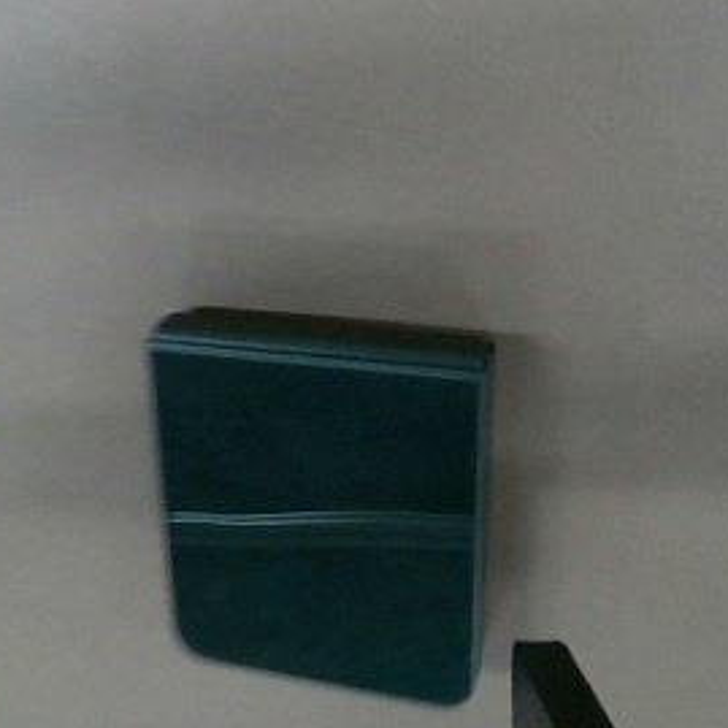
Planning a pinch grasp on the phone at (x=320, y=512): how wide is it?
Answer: 6.8 centimeters
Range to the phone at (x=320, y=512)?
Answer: 21.0 centimeters
